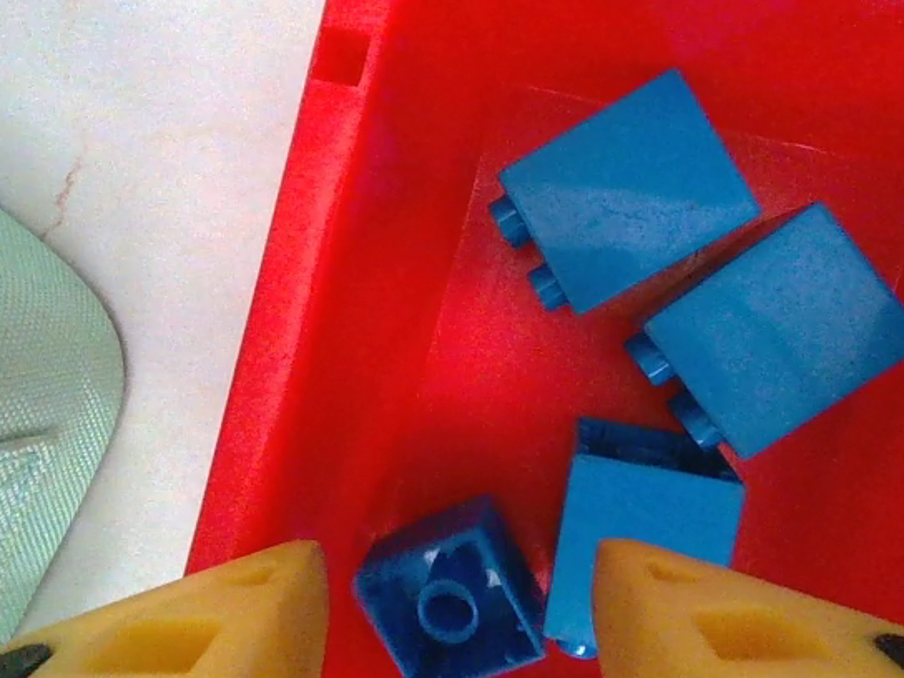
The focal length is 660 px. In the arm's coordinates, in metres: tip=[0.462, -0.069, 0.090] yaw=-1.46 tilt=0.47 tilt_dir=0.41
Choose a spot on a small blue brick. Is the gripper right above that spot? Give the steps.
Small blue brick: pixel (451, 595)
Going straight down, the gripper lands at: (499, 472)
Gap right in the image ≈ -0.009 m
Gap up in the image ≈ -0.022 m
Image right, in the arm's axes = (cos(yaw), sin(yaw)) = (cos(-1.46), sin(-1.46)) = (0.111, -0.994)
Image up, in the arm's axes = (-sin(yaw), cos(yaw)) = (0.994, 0.111)
Move = gap right · image right + gap up · image up = -0.009 · (0.111, -0.994) + (-0.022) · (0.994, 0.111) = (-0.023, 0.007) m
New position = tip + move = (0.462, -0.069) + (-0.023, 0.007) = (0.439, -0.062) m
Length of the move = √((-0.023)² + 0.007²) = 0.024 m
Lined up (within 0.02 m)? 0.024 ≥ 0.02, so no
